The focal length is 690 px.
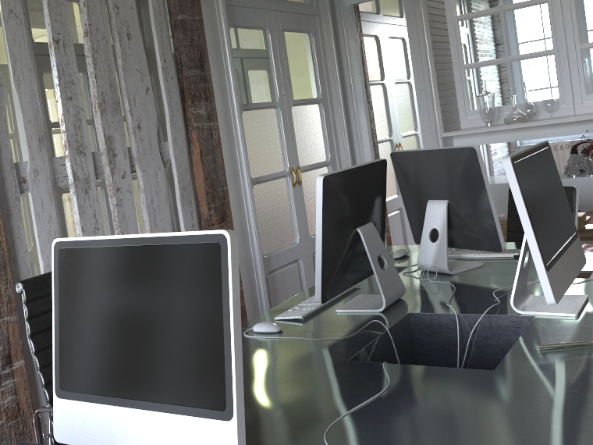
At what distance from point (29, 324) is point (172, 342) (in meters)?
1.07

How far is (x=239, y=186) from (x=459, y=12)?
203cm

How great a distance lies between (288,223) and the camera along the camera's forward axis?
13.4ft

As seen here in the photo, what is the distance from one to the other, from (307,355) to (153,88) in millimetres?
3722

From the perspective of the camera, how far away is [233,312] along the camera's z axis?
123 centimetres

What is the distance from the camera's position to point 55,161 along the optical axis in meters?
2.72

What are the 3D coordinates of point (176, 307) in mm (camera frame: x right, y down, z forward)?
(-220, 156, 1295)

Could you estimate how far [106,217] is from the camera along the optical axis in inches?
192

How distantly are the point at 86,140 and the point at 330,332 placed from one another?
1.34 metres

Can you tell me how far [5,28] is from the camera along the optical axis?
99.1 inches

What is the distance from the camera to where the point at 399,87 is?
5.54m

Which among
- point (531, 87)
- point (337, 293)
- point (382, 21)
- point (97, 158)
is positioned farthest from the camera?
point (382, 21)

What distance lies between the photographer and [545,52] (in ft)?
13.9

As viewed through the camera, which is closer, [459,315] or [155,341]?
[155,341]

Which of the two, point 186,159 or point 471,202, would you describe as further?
point 186,159

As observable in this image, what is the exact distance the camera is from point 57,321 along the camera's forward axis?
1.48 metres

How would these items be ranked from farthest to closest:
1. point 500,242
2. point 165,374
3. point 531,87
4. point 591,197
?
1. point 531,87
2. point 591,197
3. point 500,242
4. point 165,374

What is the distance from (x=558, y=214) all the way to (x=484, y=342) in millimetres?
452

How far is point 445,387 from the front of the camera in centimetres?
164

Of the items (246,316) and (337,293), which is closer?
(337,293)

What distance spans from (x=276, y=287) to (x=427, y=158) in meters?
1.51

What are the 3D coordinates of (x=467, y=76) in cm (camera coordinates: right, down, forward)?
(115, -98, 455)

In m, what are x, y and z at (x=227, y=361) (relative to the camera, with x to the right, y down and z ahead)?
(-0.12, 0.24, 1.23)
